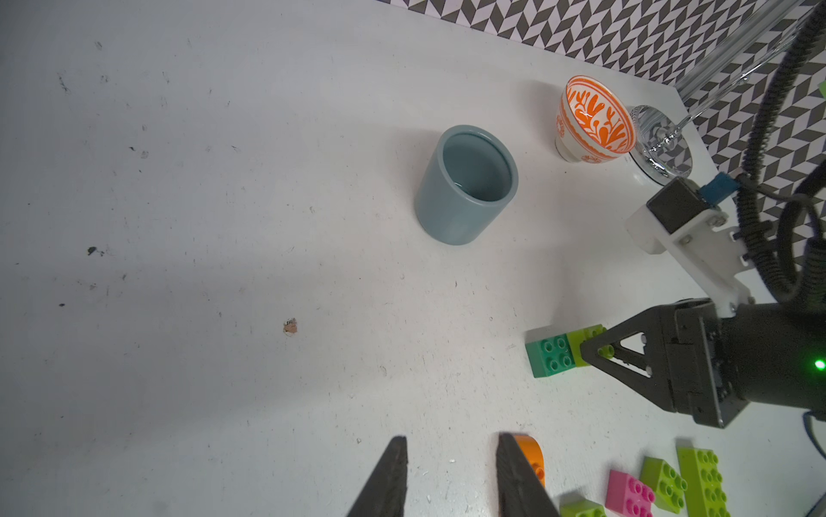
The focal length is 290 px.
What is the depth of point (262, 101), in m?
0.276
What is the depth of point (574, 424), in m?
0.282
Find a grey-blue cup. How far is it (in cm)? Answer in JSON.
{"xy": [471, 178], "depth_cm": 29.1}
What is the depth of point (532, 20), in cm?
45.8
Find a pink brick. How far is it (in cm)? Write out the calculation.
Pixel: (629, 498)
Endpoints: (607, 491), (654, 499)
Size in the image = √((654 − 607)² + (499 − 491)²) = 48 px
True size ≈ 4.3 cm
Distance = focal length × true size / size in the image = 290 × 4.3 / 48 = 26.0 cm
